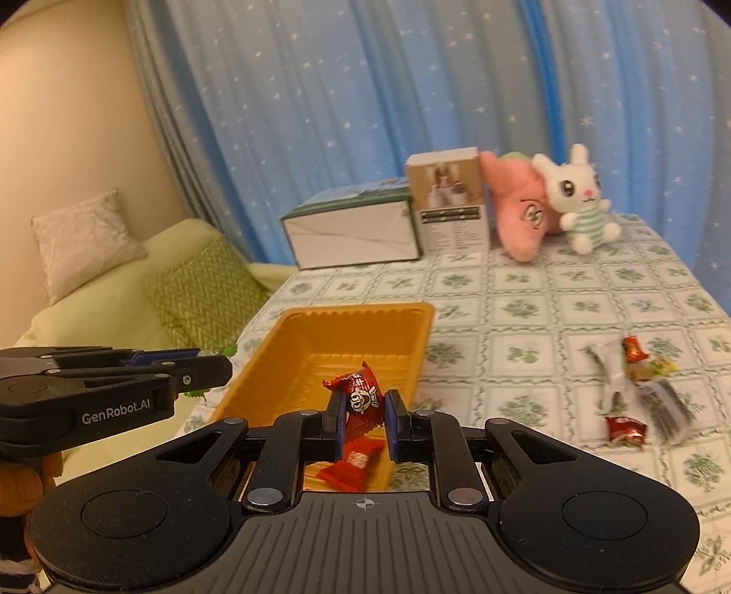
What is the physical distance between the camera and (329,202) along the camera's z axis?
0.694m

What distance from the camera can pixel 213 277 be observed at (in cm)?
122.9

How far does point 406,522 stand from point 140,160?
1.808m

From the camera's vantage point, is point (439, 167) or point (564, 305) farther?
point (439, 167)

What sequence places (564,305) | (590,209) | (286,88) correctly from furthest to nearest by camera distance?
(286,88) → (590,209) → (564,305)

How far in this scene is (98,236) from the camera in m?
1.022

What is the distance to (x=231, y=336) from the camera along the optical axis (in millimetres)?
1231

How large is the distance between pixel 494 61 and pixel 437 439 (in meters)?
0.796

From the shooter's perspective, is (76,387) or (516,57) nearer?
(76,387)

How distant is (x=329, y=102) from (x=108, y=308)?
1.054 m

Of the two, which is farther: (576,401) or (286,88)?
(286,88)

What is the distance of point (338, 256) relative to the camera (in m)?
0.700

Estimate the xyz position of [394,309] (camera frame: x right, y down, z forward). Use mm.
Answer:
(38, -9, 427)

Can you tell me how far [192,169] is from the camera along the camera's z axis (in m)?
1.320

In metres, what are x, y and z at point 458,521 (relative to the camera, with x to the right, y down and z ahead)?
(0.016, 0.035, 0.050)

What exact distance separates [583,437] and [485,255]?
405 millimetres

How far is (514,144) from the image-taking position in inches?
25.37

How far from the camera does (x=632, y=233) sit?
1.734ft

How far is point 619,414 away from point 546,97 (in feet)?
2.141

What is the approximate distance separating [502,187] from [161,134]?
1.551 metres

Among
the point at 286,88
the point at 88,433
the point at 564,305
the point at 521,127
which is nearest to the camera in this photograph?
the point at 88,433

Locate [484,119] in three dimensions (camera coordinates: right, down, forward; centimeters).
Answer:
(29.5, -48.1, 69.7)

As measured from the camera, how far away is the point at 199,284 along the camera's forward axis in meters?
1.192
